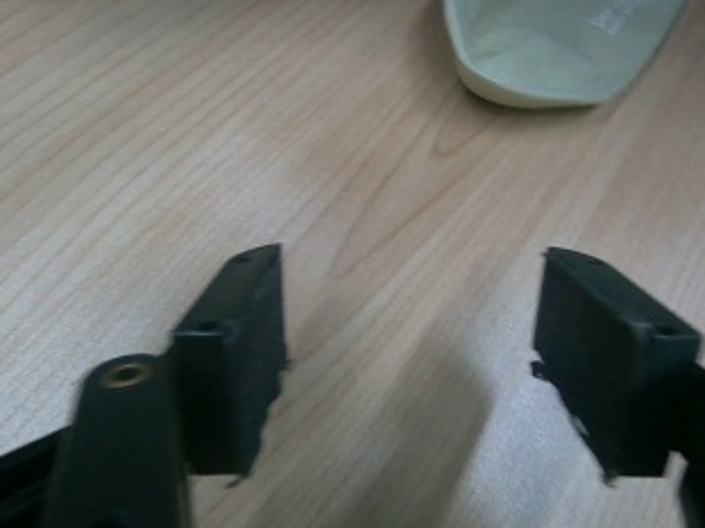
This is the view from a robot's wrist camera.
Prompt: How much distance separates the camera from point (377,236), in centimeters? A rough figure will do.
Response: 13 cm

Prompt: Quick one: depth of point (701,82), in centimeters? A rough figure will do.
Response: 17 cm

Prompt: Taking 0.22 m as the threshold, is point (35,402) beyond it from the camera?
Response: No

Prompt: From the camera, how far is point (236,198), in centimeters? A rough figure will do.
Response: 13 cm

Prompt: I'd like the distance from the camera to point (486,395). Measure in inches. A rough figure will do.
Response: 4 in

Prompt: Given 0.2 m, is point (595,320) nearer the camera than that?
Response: Yes

